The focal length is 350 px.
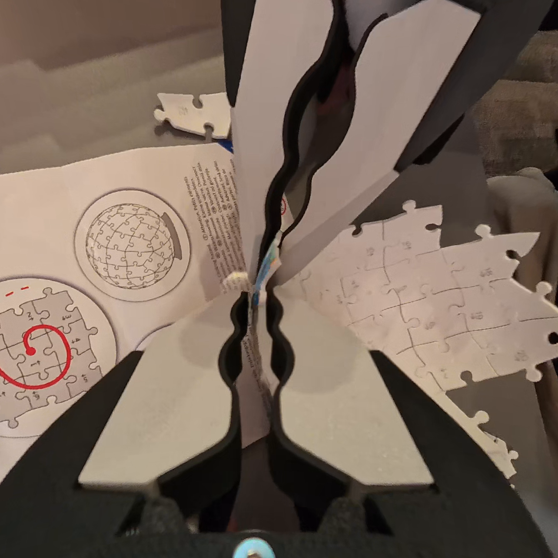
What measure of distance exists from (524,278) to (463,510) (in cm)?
32.8

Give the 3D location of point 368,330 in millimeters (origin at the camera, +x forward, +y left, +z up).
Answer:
(195, -48, -30)

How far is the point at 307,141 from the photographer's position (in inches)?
8.09

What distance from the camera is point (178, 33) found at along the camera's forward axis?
191 mm

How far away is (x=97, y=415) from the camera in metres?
0.070

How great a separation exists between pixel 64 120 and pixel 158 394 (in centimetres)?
14.2

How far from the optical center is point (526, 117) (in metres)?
1.716

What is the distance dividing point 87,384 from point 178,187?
10.1 cm

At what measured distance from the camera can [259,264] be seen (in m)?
0.141

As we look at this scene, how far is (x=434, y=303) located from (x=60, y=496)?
0.182 metres

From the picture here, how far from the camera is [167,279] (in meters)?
0.163

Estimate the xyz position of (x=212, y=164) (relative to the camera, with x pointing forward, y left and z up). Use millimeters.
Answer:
(185, 35, 57)

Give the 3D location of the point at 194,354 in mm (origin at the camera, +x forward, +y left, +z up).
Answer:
(90, 23, -21)

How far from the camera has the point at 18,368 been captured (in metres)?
0.130

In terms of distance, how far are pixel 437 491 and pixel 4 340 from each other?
0.154 meters

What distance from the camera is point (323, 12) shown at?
11.2 cm

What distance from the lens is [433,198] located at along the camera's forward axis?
0.257 meters
